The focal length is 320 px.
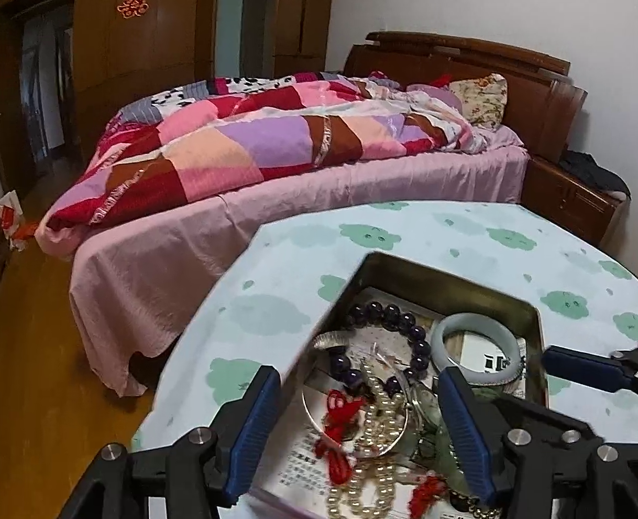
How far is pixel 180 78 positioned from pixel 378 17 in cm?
186.1

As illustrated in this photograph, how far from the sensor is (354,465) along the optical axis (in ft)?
0.475

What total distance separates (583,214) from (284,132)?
4.486ft

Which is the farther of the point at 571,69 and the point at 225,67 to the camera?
the point at 225,67

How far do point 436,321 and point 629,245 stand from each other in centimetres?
187.0

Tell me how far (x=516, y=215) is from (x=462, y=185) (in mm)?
820

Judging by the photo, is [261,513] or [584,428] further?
[261,513]

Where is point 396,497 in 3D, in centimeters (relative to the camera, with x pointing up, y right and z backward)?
(-12.7, 3.8, -13.5)

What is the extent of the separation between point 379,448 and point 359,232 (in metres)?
0.240

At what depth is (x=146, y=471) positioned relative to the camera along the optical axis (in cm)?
6.2

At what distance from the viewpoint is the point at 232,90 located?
1707 millimetres

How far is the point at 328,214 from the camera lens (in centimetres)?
37.7

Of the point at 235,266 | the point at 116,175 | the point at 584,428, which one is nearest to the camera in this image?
the point at 584,428

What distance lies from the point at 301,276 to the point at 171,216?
1.734 ft

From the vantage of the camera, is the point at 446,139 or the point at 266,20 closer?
the point at 446,139

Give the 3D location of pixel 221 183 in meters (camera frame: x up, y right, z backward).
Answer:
(0.189, -0.242, -0.757)

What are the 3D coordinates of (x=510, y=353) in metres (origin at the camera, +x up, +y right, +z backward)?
(-0.069, 0.144, -0.206)

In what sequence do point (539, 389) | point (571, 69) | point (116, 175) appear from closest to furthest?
point (539, 389) → point (116, 175) → point (571, 69)

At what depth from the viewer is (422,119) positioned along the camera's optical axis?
122.9 centimetres

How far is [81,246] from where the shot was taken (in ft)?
2.012

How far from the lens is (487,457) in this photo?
2.36 inches

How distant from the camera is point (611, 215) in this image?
1.005 metres

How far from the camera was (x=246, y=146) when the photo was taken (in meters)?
0.794
